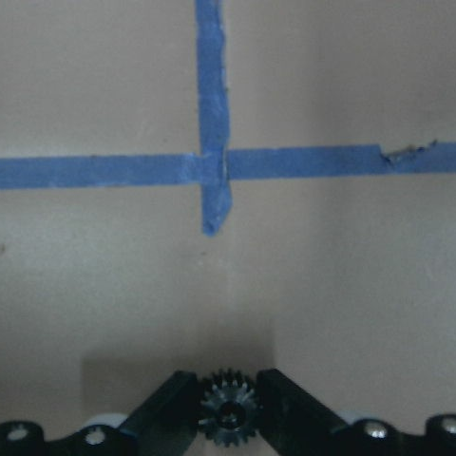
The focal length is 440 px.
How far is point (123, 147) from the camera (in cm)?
14.3
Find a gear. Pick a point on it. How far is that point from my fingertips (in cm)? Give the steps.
Where the fingertips would meet: at (224, 387), depth ~ 16.0 cm
Gear: at (229, 404), depth ~ 12.6 cm
Forward = object depth - fingertip depth = 12.6 - 16.0 = -3.4 cm
Right of the fingertips ~ -0.1 cm
Down from the fingertips ~ -0.8 cm
Straight-line distance = sqrt(forward**2 + right**2 + down**2) = sqrt((-3.4)**2 + (-0.1)**2 + (-0.8)**2) = 3.5 cm
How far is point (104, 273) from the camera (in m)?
0.146
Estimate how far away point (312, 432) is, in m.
0.110
